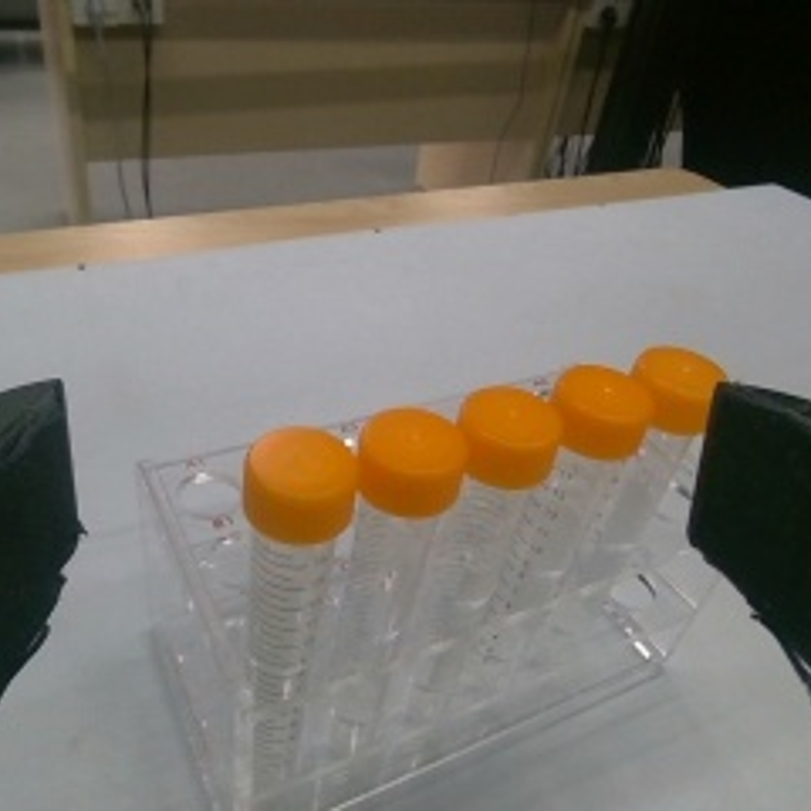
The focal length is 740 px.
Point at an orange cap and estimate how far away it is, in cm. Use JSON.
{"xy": [299, 464], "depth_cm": 13.2}
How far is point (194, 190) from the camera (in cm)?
228.3
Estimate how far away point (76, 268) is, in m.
0.43
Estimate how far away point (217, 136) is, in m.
1.60
